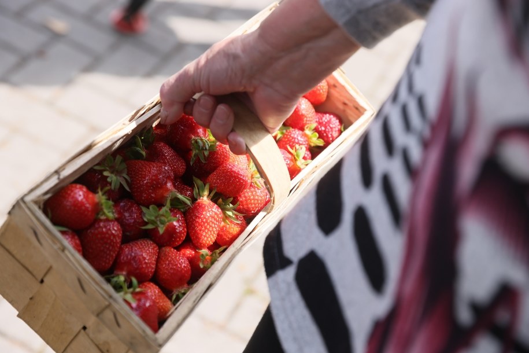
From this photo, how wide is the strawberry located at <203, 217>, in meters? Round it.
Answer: 0.03 meters
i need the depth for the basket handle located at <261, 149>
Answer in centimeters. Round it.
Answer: 73 centimeters
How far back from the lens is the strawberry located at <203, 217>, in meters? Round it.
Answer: 0.77 meters
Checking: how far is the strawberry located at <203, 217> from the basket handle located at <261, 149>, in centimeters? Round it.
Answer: 9 centimeters
